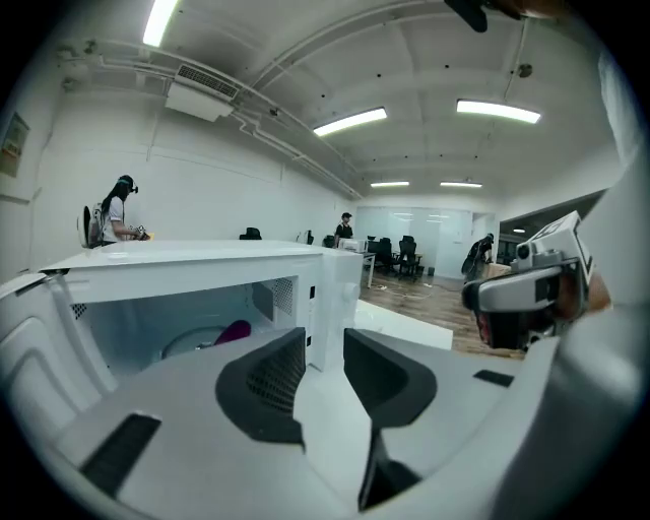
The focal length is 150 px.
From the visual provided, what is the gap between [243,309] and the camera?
16.30 inches

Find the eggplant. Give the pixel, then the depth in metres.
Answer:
(234, 329), 0.272 metres

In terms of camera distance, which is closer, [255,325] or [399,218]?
[255,325]

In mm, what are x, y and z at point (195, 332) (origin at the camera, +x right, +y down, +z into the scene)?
(-316, 183, 285)

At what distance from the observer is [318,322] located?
27.4 centimetres

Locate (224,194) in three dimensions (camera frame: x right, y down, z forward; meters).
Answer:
(-1.677, -1.063, 2.197)

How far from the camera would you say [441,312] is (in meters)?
2.152

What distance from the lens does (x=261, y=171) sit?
2.681 m

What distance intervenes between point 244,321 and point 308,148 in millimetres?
3939

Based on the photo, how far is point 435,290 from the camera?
312.0cm

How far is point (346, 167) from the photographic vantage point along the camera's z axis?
444.8cm

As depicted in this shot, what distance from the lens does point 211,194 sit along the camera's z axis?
2.012 metres

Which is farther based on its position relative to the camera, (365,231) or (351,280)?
(365,231)

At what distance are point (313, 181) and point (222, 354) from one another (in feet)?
14.594

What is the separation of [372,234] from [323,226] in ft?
6.291

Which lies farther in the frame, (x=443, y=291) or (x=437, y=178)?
(x=437, y=178)

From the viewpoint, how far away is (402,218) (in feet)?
15.820

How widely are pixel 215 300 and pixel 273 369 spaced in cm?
41.8
